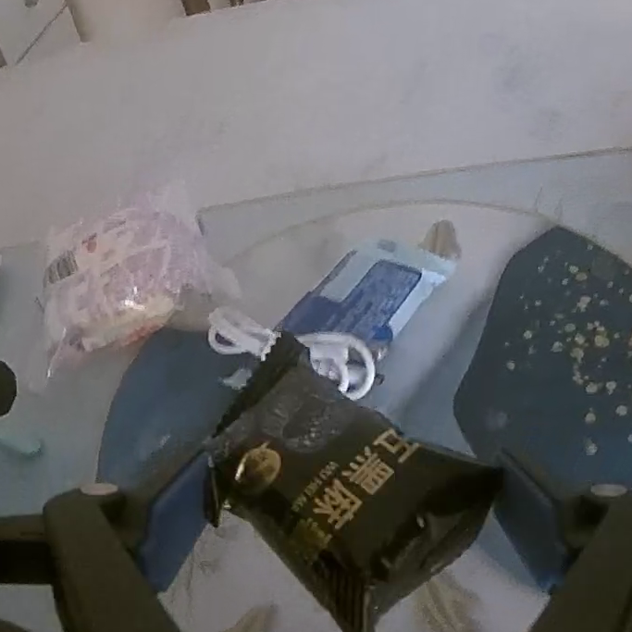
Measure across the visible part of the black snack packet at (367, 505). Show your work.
Actual size ≈ 5.0 cm
Edge pixels: (255, 405), (440, 571)
Size in the image = √((440 − 255)² + (571 − 405)²) = 249 px
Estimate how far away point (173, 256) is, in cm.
29.0
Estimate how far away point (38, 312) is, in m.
0.333
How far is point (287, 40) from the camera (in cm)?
50.3
